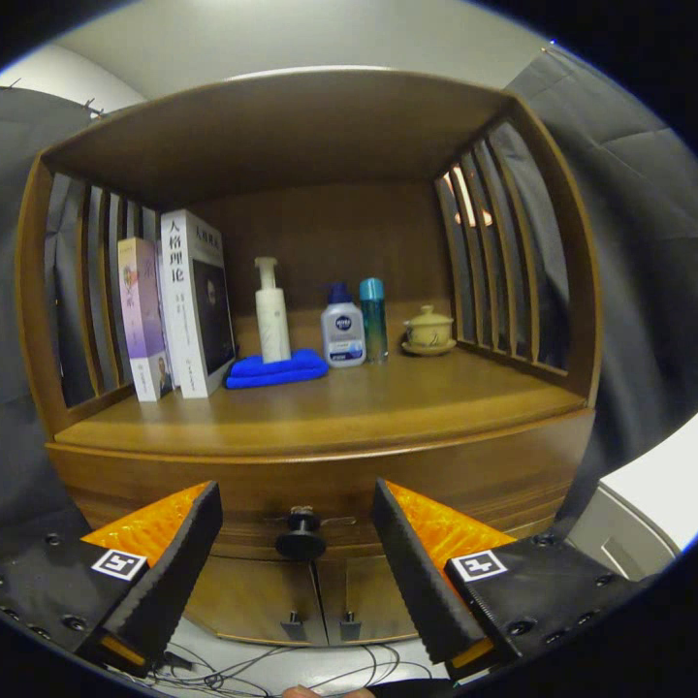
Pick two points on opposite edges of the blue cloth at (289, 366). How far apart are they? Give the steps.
True span ≈ 12.9 cm
Edge pixels: (229, 375), (325, 361)
Span in the image = √((325 - 229)² + (375 - 361)²) = 97 px
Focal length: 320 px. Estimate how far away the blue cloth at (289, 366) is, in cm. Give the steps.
Depth = focal length · true span / span in the image = 320 · 12.9 / 97 = 42.6 cm
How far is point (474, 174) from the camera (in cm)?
33.9
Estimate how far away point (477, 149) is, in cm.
29.0
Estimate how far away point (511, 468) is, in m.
0.209
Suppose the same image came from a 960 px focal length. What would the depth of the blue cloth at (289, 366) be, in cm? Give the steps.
Depth = focal length · true span / span in the image = 960 · 12.9 / 97 = 127.7 cm
